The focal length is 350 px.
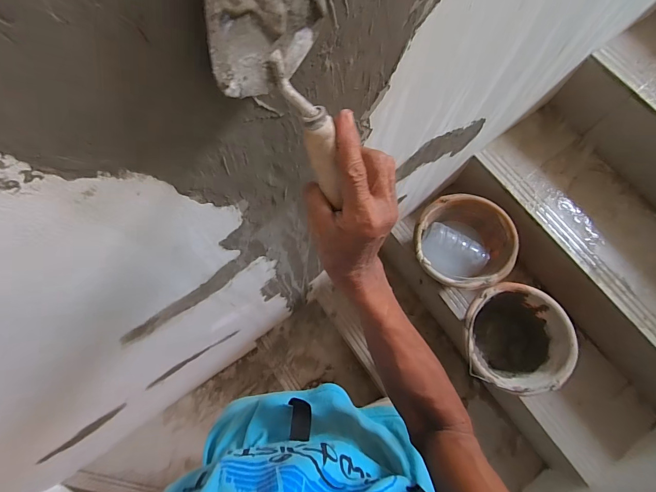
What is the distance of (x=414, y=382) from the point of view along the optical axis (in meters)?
0.38

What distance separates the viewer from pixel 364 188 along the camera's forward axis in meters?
0.28

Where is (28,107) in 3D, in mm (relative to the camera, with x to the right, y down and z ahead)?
(-158, -73, 184)

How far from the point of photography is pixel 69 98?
19.2cm

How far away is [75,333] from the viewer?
0.40 metres

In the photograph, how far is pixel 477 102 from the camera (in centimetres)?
60.1

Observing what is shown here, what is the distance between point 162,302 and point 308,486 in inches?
12.64

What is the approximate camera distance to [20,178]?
0.21 meters

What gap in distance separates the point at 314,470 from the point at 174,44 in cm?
35.2

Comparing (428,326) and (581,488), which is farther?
(428,326)

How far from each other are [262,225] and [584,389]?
3.515 ft

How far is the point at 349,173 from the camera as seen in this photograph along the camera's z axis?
27.4 centimetres

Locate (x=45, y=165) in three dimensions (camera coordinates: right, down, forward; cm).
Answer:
(-17.7, -5.0, 21.8)

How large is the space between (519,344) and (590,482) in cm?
33.9

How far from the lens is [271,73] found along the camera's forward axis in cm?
24.3

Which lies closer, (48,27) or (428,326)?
(48,27)

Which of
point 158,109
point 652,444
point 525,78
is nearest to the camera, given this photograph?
point 158,109

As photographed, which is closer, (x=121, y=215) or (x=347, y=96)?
(x=121, y=215)

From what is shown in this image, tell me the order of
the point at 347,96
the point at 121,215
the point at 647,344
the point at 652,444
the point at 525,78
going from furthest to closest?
the point at 652,444 → the point at 647,344 → the point at 525,78 → the point at 347,96 → the point at 121,215

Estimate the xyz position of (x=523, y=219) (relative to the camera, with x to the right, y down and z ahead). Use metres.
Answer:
(0.508, -0.069, 0.909)

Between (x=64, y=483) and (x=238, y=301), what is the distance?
116.4 cm

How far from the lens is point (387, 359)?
390mm

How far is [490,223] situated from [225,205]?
0.77 metres
